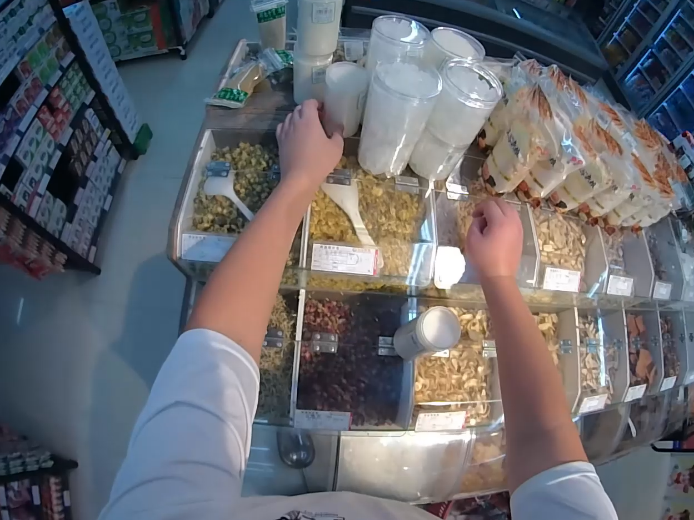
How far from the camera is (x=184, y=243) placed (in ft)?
1.532

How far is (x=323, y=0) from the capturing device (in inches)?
14.78

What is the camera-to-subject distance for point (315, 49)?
18.01 inches

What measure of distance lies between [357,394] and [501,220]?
37.5 centimetres

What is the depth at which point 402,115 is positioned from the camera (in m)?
0.403

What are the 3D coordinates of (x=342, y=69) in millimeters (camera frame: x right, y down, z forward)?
(-5, -283, 451)

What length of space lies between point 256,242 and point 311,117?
211 mm

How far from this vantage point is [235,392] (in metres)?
0.276

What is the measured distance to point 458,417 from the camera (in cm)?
53.8

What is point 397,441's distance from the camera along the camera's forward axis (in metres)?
0.765

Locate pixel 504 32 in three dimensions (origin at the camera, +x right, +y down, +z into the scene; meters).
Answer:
(1.301, -1.872, 2.117)

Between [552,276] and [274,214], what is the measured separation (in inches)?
18.68

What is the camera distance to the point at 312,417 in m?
0.516

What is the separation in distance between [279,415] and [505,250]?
0.476 meters

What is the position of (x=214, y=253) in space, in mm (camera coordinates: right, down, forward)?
(-193, -10, 471)

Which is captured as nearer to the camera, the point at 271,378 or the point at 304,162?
the point at 304,162

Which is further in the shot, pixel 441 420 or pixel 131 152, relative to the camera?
pixel 131 152

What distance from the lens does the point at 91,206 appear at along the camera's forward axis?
1.443m

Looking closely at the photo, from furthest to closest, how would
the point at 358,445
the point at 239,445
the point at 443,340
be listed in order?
1. the point at 358,445
2. the point at 443,340
3. the point at 239,445

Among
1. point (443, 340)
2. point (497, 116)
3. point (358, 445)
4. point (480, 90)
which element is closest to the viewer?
point (480, 90)

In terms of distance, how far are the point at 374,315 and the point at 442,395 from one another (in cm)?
20.3

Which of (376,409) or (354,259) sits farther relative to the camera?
(376,409)

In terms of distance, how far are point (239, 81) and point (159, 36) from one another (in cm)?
239.2
